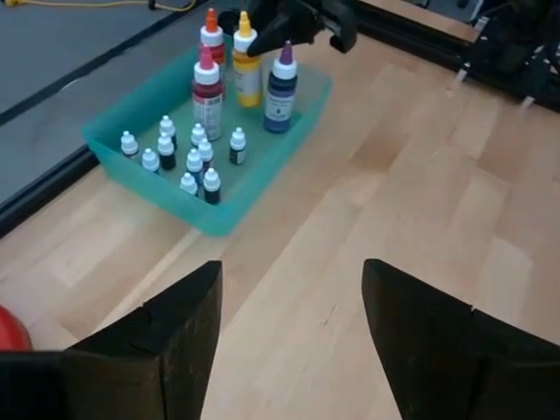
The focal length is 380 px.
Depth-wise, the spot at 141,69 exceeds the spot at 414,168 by 141cm.
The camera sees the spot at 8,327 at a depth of 30cm.
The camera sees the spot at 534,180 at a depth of 52cm.
